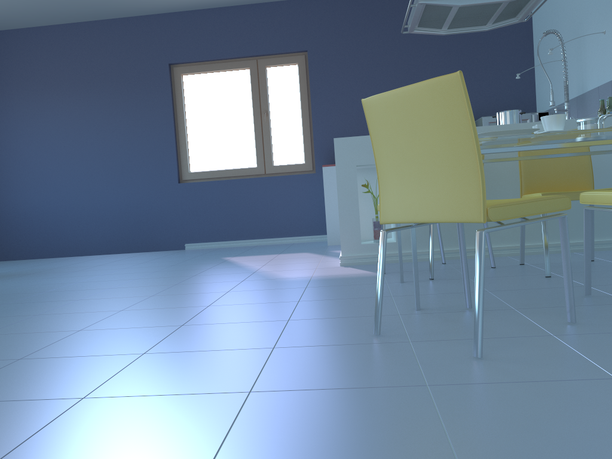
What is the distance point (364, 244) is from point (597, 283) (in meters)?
1.42

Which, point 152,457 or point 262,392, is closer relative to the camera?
point 152,457

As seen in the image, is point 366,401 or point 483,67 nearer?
point 366,401

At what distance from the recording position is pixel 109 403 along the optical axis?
1.17 m

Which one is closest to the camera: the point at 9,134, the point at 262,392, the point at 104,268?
the point at 262,392

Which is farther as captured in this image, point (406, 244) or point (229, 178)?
point (229, 178)

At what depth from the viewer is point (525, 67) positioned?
5.27m

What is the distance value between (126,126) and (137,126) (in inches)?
5.0

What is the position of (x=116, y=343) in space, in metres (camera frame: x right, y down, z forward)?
(-0.61, 0.37, 1.72)

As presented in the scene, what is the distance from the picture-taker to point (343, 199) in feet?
10.9

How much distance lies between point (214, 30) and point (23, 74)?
7.05 feet

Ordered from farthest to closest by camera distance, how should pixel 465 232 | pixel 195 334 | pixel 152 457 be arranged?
1. pixel 465 232
2. pixel 195 334
3. pixel 152 457

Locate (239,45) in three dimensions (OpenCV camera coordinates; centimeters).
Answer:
(-69, -192, 551)

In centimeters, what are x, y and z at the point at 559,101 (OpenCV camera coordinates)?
(225, -113, 471)

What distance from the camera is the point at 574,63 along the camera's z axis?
14.2 ft

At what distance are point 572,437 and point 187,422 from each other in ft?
2.25

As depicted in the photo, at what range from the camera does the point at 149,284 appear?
3106 millimetres

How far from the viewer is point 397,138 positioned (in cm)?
146

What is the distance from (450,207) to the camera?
4.46ft

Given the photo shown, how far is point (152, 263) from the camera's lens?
4409 mm

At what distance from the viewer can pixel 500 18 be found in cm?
362

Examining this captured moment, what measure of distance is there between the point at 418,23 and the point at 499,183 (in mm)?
1293

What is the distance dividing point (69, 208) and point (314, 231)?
106 inches
